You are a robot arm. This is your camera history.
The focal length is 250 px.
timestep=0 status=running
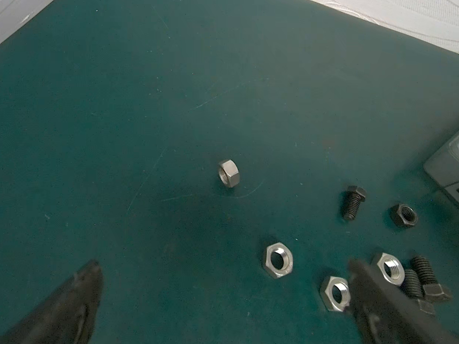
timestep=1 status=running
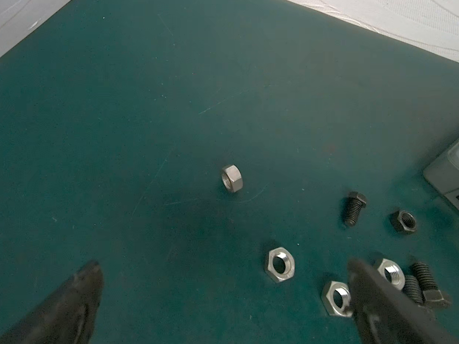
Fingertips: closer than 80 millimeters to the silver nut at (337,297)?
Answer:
No
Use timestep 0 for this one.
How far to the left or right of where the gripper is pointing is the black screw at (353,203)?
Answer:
Right by 132 millimeters
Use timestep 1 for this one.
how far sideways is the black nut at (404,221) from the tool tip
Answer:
Right by 195 millimeters
